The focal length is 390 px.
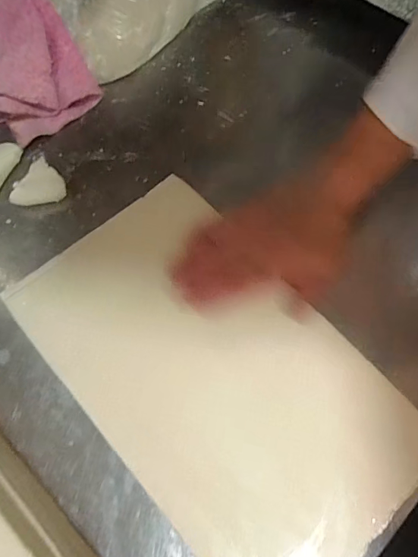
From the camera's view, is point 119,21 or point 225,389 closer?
point 225,389

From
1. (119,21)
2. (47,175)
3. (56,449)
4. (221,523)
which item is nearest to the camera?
(221,523)

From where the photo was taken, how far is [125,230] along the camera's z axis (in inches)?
13.66

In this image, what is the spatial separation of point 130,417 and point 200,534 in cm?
9.4

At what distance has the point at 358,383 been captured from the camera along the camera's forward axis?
1.021ft

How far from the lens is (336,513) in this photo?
27.8cm

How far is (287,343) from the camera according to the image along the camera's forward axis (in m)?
0.320

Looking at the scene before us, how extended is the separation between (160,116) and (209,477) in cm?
34.9

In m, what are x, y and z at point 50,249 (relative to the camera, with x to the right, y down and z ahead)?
(-0.149, -0.027, 0.366)

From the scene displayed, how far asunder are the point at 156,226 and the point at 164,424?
168 mm

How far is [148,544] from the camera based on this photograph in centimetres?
28.6

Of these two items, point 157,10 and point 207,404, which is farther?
point 157,10

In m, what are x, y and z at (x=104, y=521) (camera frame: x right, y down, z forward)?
(-0.079, 0.185, 0.292)

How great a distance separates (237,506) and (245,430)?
52 mm

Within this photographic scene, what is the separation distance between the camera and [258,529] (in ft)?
0.890

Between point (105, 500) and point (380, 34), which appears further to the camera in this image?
point (380, 34)

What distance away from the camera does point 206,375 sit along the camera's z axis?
1.035ft

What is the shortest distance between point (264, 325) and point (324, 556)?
0.166m

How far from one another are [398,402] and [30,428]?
0.293 m

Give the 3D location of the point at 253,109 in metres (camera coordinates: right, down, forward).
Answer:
(0.047, -0.183, 0.429)

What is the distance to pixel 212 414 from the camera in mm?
307

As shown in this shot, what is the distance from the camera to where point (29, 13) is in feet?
1.245

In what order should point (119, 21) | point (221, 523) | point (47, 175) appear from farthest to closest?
point (119, 21) → point (47, 175) → point (221, 523)
